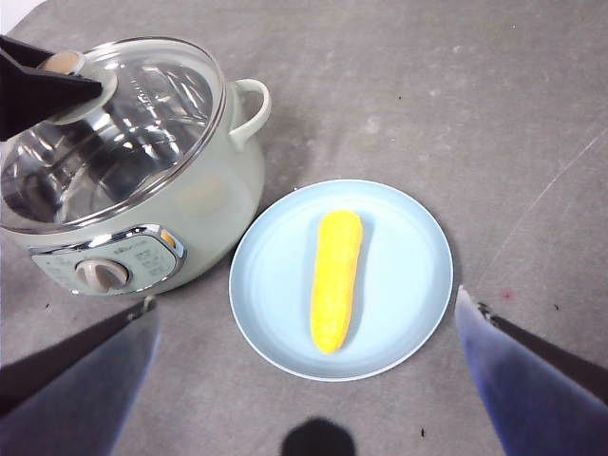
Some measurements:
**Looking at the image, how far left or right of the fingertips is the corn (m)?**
0.021 m to the right

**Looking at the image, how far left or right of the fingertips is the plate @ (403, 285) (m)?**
0.084 m to the right

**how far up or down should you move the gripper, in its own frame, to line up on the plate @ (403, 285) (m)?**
0.118 m down

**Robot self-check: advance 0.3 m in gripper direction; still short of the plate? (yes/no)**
no

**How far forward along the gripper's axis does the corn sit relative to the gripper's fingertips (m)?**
0.209 m

